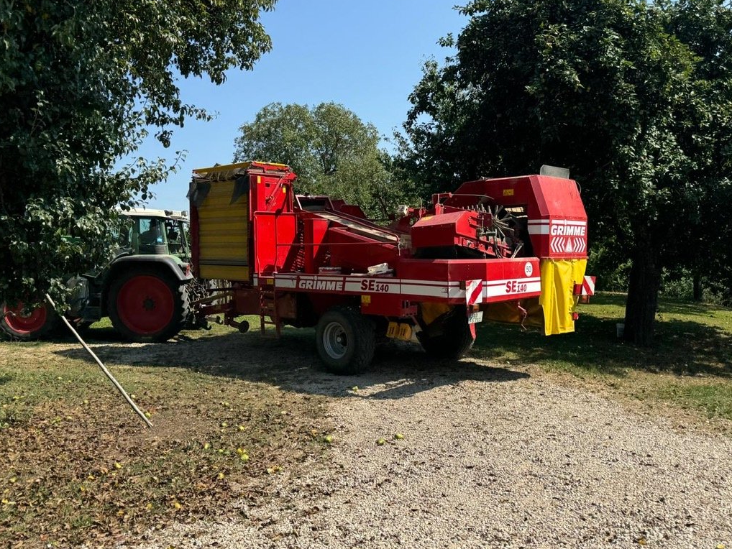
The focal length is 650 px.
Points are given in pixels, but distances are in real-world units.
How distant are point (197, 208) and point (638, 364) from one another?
7.17 metres

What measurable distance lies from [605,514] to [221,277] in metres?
7.06

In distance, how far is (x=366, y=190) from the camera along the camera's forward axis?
112ft

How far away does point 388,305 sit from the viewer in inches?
317

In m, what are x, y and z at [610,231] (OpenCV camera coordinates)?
(4.62, -0.81, 12.39)

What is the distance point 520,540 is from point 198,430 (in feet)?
10.4

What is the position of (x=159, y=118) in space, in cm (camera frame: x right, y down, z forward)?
(-277, -209, 871)

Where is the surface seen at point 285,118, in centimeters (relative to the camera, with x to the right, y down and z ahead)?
(-481, -929, 3874)

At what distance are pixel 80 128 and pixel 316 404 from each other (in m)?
3.59

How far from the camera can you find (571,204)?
851 centimetres

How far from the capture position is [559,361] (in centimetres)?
971

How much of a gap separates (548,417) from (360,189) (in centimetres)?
2828

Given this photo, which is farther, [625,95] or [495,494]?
[625,95]

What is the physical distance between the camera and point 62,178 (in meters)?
5.08

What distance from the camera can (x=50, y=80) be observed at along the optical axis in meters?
5.10

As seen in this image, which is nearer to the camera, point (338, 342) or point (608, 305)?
point (338, 342)

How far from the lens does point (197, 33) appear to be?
366 inches

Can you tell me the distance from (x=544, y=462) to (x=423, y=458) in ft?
3.22

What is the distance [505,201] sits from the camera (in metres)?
8.32

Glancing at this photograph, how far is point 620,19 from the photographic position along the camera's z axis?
10.3 meters

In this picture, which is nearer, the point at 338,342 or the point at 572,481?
the point at 572,481

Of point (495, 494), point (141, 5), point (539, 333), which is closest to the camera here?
point (495, 494)

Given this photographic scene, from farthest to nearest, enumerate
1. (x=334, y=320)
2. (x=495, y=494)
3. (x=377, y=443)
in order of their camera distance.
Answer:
(x=334, y=320), (x=377, y=443), (x=495, y=494)
